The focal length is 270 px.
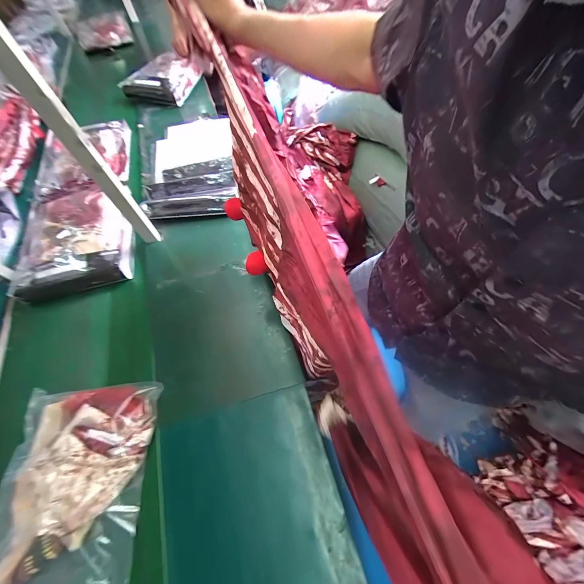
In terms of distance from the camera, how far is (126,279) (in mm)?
795

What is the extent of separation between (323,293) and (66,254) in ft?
2.844

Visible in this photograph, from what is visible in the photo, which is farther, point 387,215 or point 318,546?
point 387,215

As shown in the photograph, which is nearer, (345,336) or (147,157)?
(345,336)

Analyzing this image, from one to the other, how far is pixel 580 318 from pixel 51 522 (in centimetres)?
78.9

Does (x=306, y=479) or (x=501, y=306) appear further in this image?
(x=306, y=479)

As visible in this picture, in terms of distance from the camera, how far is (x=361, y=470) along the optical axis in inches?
15.24

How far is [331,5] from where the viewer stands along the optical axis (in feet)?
6.438

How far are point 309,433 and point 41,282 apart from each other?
0.820 metres

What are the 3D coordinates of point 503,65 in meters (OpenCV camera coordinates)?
(0.121, -0.129, 0.152)

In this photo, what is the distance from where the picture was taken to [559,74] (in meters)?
0.136

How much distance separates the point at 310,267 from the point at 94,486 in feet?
1.997

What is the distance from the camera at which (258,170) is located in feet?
1.410

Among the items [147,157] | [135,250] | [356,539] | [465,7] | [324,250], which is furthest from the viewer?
[356,539]

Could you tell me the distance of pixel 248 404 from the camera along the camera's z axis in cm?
60.0

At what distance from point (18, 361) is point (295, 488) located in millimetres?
781

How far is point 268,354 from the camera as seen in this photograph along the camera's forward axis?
0.670 meters

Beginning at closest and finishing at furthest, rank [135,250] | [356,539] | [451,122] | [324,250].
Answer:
[451,122]
[324,250]
[135,250]
[356,539]

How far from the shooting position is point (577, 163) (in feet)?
0.455

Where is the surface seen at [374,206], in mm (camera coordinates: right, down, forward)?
(364, -380, 1182)

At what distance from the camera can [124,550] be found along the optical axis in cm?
49.3

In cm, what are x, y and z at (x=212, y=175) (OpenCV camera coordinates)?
(-27.0, -39.9, 90.7)

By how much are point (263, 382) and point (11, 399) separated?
65.1 centimetres
